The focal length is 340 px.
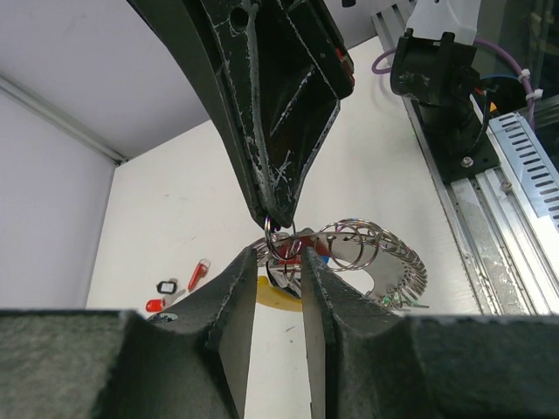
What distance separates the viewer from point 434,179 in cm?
46.2

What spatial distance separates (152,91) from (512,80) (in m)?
0.684

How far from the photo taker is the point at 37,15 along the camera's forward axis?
2.010ft

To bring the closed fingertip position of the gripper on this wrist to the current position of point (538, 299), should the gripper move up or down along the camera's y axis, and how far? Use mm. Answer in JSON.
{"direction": "down", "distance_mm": 72}

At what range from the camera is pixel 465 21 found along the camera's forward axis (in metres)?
0.350

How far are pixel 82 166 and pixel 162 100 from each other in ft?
0.858

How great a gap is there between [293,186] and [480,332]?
0.115 metres

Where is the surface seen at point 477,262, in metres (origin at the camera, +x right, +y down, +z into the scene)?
(0.229, 0.057, 0.394)

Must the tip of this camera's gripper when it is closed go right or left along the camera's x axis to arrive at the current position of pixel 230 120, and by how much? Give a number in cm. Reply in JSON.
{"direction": "left", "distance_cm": 2.0}

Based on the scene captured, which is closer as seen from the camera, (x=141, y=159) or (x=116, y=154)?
(x=141, y=159)

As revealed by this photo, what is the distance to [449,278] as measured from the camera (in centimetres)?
39.8

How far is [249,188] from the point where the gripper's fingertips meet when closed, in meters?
0.033

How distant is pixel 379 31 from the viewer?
2.079 ft

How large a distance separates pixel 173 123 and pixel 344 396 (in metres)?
0.879

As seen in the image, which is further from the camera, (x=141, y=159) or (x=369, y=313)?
(x=141, y=159)

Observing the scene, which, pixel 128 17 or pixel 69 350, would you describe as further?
pixel 128 17

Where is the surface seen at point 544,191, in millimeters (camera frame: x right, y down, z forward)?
(305, -25, 390)

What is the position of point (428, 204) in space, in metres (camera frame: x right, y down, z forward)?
(0.195, -0.011, 0.448)

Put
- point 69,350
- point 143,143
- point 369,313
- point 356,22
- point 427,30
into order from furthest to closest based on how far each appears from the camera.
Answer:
point 143,143
point 356,22
point 427,30
point 369,313
point 69,350

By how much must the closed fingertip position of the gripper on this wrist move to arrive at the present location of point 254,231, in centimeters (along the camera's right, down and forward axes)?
(-4.2, 1.3, 42.2)

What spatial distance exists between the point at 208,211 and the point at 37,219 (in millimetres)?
371

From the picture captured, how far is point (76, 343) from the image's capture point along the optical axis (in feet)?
0.106

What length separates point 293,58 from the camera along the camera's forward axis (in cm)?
16.0

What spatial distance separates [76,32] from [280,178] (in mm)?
717

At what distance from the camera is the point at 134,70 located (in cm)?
71.9

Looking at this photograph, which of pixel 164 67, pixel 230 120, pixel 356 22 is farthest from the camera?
pixel 164 67

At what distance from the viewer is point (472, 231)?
16.11 inches
